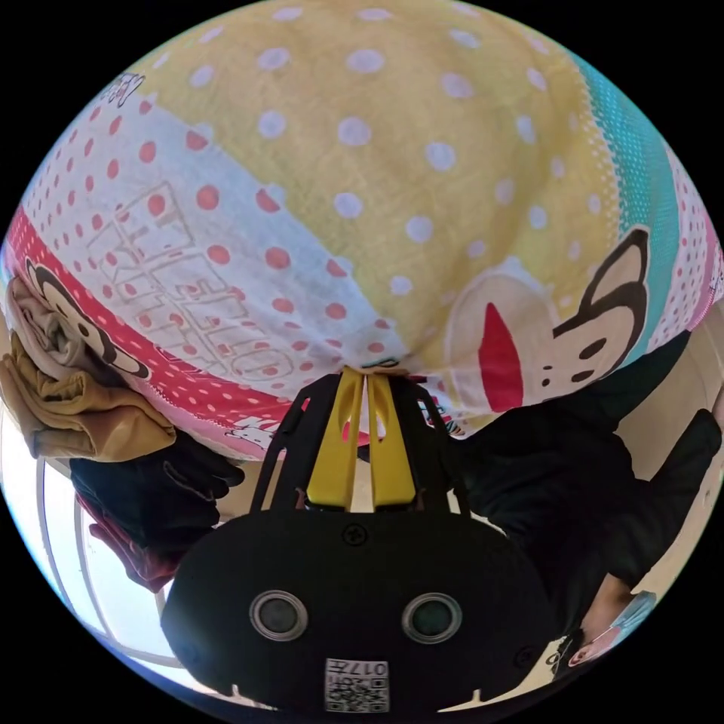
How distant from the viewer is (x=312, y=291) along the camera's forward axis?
0.070 meters

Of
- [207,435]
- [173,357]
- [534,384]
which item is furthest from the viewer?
[207,435]

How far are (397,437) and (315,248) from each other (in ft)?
0.238

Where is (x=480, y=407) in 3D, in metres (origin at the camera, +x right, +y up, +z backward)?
(0.093, -0.031, -0.154)

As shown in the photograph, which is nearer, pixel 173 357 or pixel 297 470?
pixel 297 470

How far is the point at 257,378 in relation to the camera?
113 millimetres

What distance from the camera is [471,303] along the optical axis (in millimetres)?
75

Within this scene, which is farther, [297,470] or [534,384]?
[534,384]

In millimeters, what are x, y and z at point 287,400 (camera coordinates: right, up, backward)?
(-53, -22, -141)

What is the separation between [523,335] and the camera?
0.293ft

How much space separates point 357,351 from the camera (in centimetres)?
9.8

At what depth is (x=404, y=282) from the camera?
6.7 centimetres

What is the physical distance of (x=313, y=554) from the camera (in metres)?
0.040

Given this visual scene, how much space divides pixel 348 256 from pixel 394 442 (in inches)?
2.64

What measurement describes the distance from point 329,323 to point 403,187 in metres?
0.055

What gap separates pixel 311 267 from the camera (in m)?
0.062

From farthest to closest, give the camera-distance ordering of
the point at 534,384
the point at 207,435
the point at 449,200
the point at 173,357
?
the point at 207,435, the point at 534,384, the point at 173,357, the point at 449,200

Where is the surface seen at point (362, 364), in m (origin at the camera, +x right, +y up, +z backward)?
(-0.001, 0.002, -0.111)

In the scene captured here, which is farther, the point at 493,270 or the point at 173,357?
the point at 173,357

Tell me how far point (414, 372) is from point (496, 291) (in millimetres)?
61

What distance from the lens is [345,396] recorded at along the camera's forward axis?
10.2 cm

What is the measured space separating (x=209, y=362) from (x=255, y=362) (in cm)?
2.9

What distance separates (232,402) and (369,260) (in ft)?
0.458
